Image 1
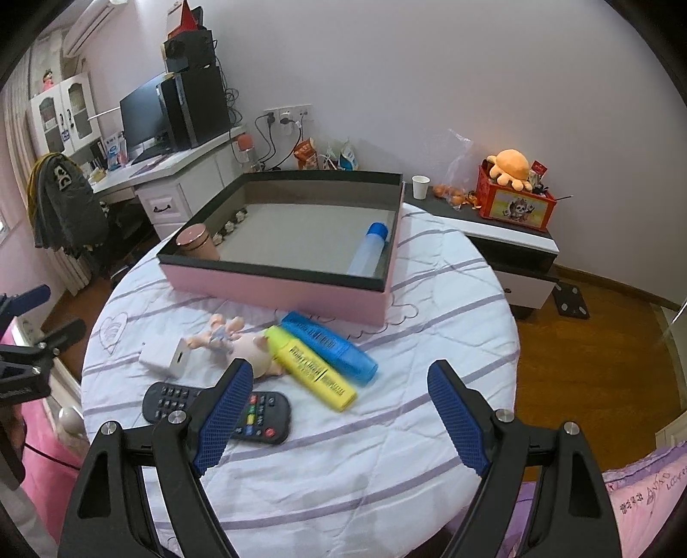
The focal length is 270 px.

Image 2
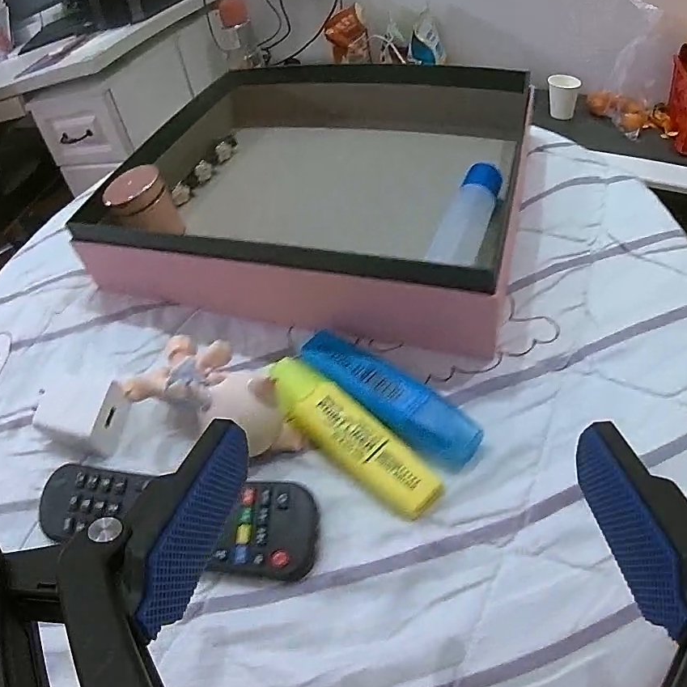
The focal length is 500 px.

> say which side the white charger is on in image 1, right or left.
left
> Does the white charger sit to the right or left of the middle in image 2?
left
